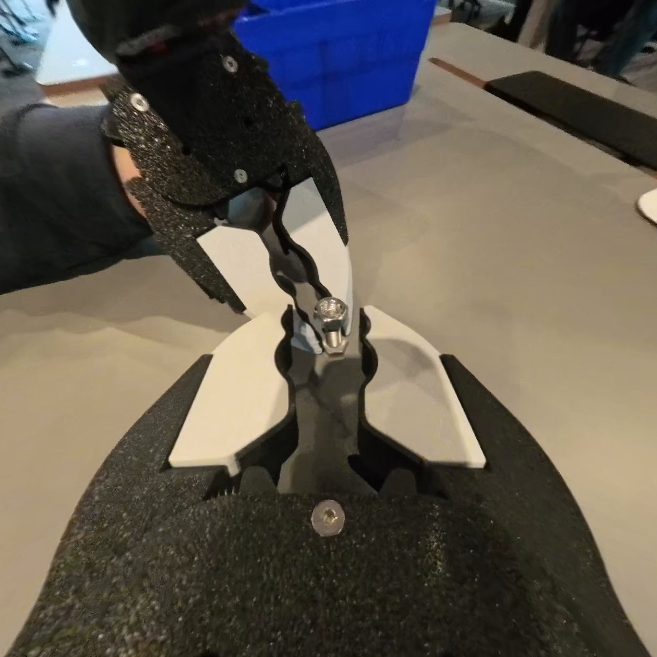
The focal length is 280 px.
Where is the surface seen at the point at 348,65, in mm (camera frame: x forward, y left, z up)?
(293, -21, 279)

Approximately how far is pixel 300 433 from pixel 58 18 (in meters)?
1.088

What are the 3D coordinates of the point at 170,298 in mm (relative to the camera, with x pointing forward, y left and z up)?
(207, 118, 23)

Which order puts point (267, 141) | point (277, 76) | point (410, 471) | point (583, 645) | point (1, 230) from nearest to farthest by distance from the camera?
point (583, 645)
point (410, 471)
point (267, 141)
point (1, 230)
point (277, 76)

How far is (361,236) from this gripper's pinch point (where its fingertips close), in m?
0.120

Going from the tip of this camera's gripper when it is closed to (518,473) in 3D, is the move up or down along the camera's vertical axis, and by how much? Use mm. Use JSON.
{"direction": "down", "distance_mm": 41}

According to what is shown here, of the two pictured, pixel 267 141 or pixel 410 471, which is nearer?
pixel 410 471

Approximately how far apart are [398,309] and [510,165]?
0.227 m

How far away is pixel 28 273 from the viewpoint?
207 mm

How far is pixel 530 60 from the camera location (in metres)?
0.441

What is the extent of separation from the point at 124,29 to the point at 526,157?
0.358m

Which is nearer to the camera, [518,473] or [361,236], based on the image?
[518,473]

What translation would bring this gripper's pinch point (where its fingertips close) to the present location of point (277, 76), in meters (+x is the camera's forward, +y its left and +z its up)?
(0.126, 0.050, 0.236)

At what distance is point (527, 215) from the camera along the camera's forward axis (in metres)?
0.244

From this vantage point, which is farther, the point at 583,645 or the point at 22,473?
the point at 22,473

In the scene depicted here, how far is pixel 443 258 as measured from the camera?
8.67 inches

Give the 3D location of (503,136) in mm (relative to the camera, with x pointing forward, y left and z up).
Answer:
(317, -202, 221)

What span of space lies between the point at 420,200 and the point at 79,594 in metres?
0.298

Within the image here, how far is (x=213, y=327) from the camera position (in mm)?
192

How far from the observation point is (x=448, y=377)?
0.084m

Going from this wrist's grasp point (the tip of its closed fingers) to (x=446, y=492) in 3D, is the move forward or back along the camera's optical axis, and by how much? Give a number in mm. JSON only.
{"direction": "back", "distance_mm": 87}

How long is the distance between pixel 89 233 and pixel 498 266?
11.89 inches

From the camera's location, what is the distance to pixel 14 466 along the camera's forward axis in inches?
5.86

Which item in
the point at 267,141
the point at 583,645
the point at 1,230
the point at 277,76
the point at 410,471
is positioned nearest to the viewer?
the point at 583,645

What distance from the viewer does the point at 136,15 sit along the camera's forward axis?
65mm

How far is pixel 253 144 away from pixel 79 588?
0.491ft

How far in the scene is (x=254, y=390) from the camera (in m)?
0.079
